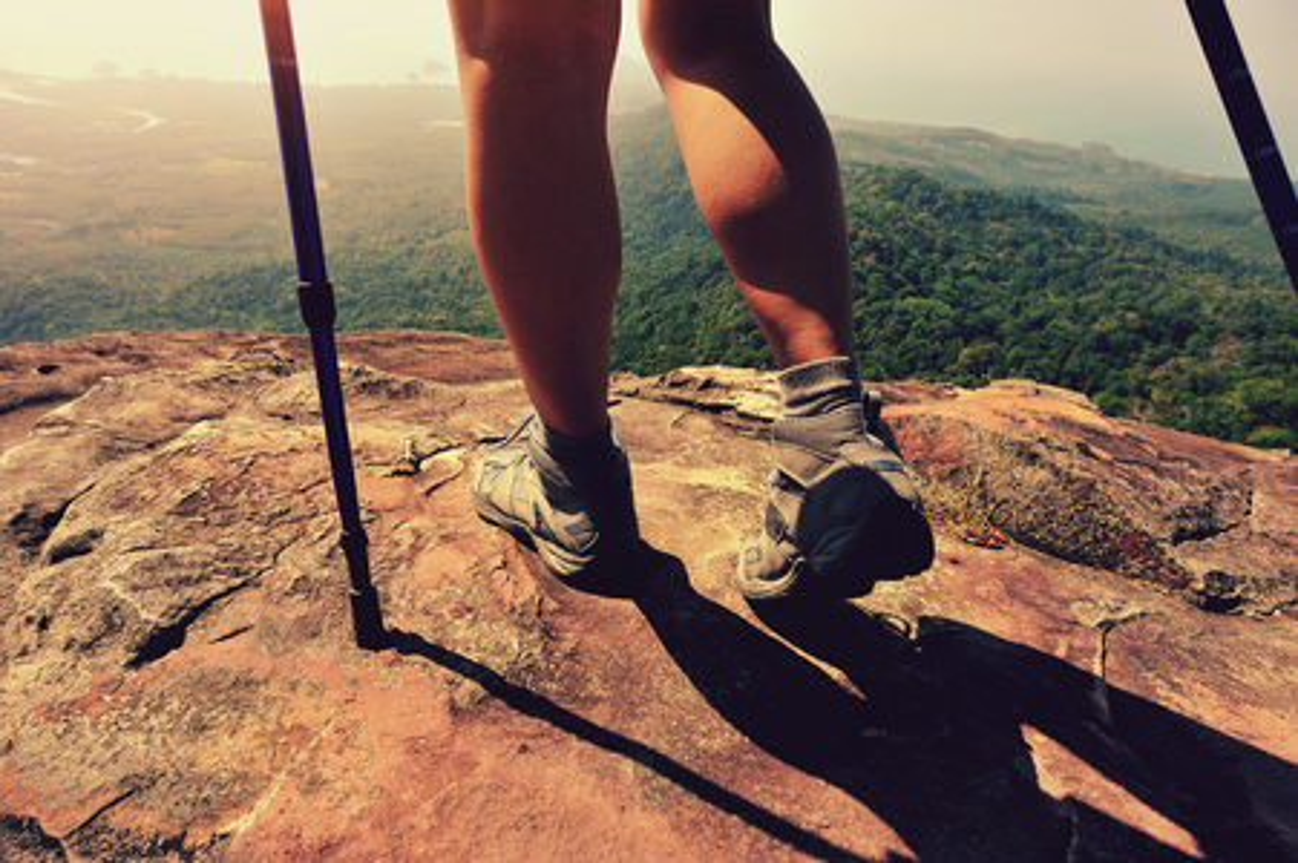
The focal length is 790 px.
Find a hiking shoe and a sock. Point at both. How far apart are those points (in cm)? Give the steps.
Hiking shoe: pixel (836, 510), depth ≈ 55.2 cm
Sock: pixel (818, 386), depth ≈ 58.2 cm
Difference in the image plane ≈ 8.8 cm
Depth difference = 58.2 − 55.2 = 3.0 cm
Straight-line distance = √(difference in the image plane² + depth difference²) = √(8.8² + 3.0²) = 9.3 cm
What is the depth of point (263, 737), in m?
0.557
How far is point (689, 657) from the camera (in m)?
0.651
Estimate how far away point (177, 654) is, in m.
0.631
